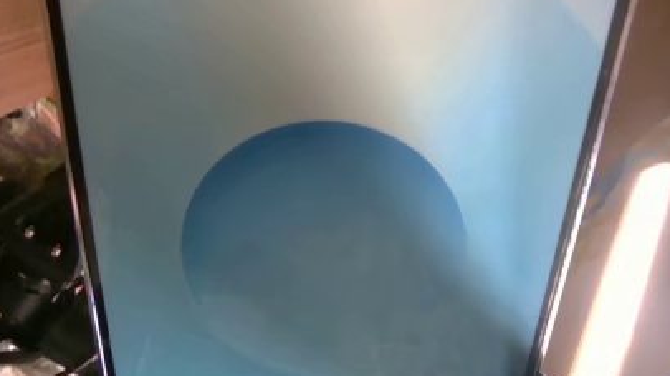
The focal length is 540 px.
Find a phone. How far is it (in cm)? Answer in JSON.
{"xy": [335, 67], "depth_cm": 6.8}
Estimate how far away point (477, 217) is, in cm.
7.5
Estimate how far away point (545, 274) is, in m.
0.077
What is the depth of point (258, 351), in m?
0.084
